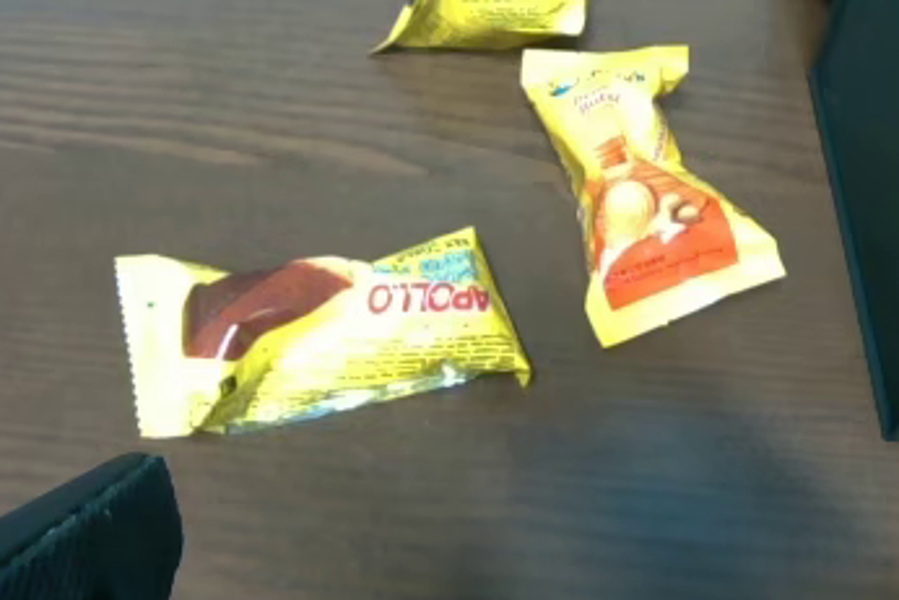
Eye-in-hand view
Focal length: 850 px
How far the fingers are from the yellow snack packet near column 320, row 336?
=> About 15.9 cm
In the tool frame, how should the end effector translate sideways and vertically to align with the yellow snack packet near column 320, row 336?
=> 6.7 cm to the left; 6.7 cm down
